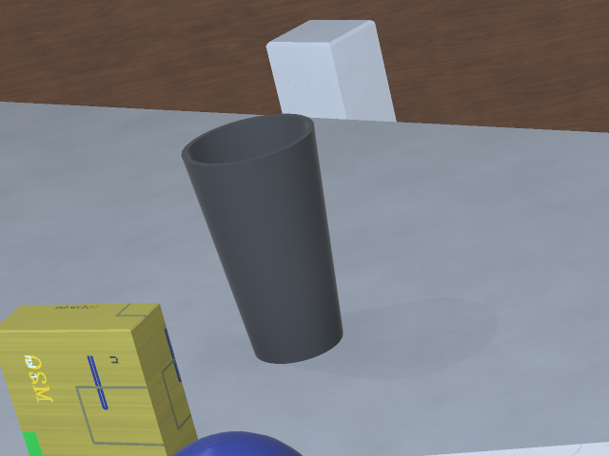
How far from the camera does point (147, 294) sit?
38.89 inches

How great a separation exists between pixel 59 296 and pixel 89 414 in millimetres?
250

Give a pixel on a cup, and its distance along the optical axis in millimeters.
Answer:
[270,231], 831 millimeters

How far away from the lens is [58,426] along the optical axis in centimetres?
78.4

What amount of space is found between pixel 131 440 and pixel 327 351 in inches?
5.34

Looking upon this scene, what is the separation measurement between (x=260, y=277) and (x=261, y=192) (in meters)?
0.046

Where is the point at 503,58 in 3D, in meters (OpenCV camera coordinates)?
(0.416, -0.354, 3.637)

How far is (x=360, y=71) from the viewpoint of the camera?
2173 millimetres

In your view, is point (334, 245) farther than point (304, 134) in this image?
Yes

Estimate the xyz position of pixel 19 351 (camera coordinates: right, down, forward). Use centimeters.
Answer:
(-12.7, 5.5, 77.4)

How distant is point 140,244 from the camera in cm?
106.4

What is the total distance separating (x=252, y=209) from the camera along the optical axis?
82.5 centimetres

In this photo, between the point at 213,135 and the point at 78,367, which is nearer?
the point at 78,367

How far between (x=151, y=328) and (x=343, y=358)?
0.132 meters

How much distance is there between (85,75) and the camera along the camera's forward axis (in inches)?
146.62

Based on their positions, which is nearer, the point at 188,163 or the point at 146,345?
the point at 146,345

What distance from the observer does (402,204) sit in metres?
1.028

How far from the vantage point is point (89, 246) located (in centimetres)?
108.1
